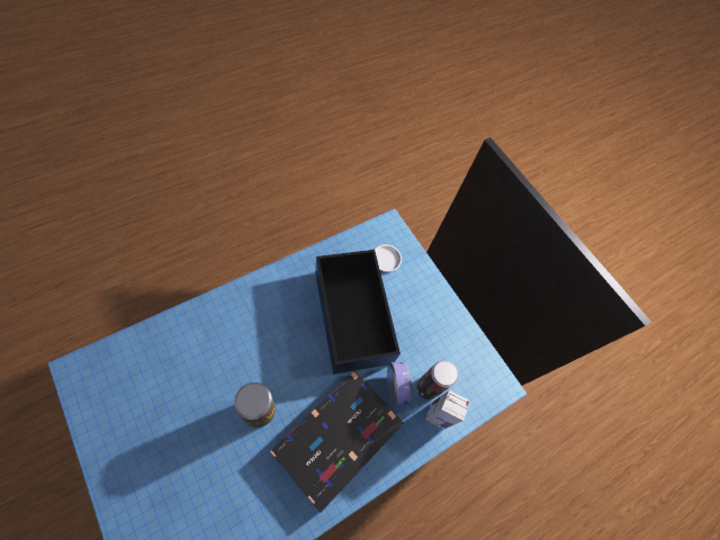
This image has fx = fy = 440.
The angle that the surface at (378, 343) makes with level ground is 1°.
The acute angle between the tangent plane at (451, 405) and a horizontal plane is 1°.
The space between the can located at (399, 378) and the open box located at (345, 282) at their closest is 7 mm.
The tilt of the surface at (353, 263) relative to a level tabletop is 88°.
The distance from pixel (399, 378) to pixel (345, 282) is 275 mm.
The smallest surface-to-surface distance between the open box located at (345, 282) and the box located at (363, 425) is 8 mm.
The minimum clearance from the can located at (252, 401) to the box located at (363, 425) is 46 mm.
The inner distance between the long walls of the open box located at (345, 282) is 123 mm.
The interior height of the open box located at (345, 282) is 75 mm.
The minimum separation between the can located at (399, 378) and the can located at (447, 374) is 29 mm.
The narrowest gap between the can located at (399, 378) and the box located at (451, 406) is 49 mm.
